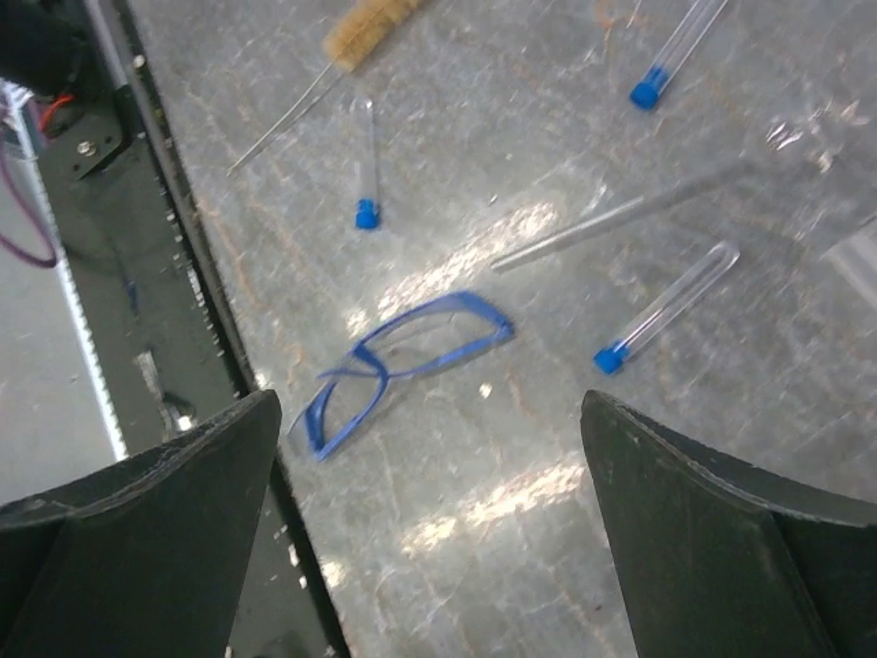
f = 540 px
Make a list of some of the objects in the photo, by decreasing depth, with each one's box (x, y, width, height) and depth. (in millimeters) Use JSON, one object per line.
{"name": "test tube with blue cap", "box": [351, 95, 29, 135], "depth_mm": 347}
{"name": "test tube brush", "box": [227, 0, 195, 174], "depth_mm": 329}
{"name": "blue safety glasses", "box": [286, 292, 228, 169], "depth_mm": 321}
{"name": "test tube with blue cap", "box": [630, 0, 98, 111], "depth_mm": 278}
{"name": "clear glass rod", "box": [491, 155, 264, 118], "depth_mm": 276}
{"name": "test tube with blue cap", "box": [593, 241, 147, 133], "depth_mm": 274}
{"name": "clear plastic container", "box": [826, 221, 51, 89], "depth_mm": 231}

